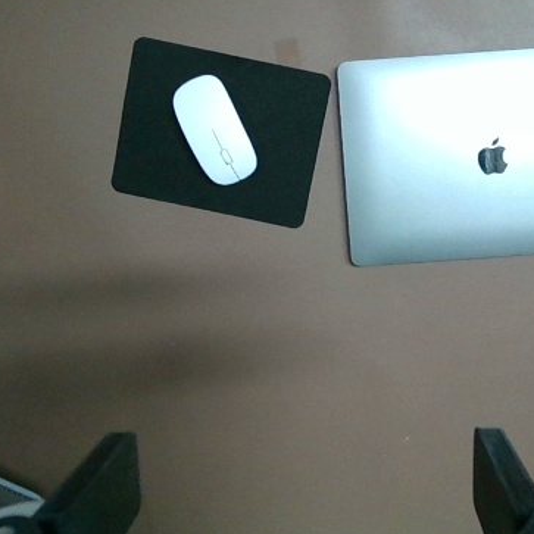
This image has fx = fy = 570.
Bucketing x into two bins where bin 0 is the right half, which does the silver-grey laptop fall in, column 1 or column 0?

Column 0

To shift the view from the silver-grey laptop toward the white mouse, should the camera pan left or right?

Left

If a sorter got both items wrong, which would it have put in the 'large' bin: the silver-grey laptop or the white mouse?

The white mouse

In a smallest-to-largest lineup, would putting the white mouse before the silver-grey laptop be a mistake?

No

